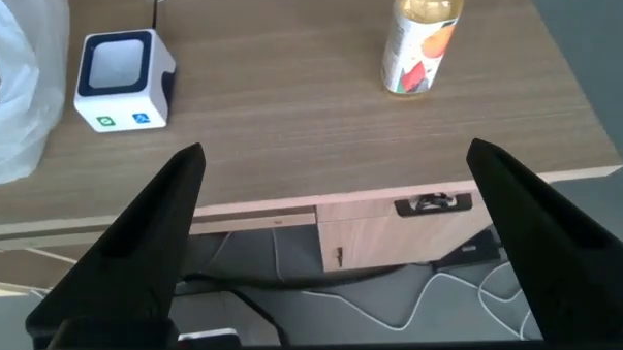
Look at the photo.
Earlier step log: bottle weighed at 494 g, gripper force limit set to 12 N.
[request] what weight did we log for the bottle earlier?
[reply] 494 g
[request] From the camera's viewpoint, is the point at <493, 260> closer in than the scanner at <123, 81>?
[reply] No
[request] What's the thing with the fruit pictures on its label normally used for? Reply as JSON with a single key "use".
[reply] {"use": "holding a drink"}
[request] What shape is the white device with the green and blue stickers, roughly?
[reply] It's roughly a cube with rounded corners.
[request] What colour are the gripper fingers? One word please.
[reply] Black
